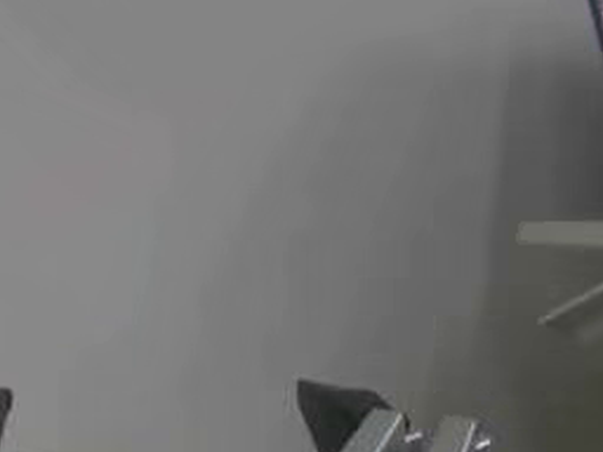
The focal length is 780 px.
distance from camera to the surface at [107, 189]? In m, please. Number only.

0.587

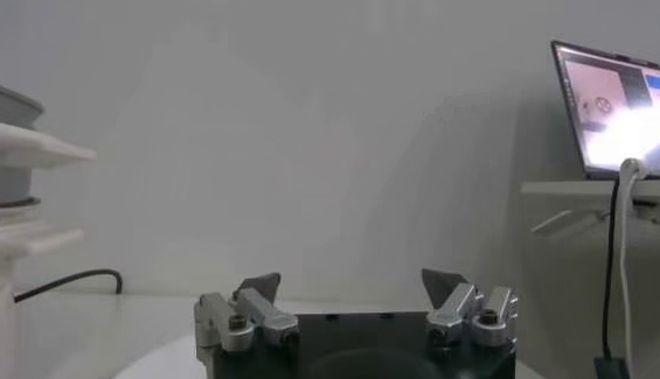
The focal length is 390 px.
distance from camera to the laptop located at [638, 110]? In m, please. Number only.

0.620

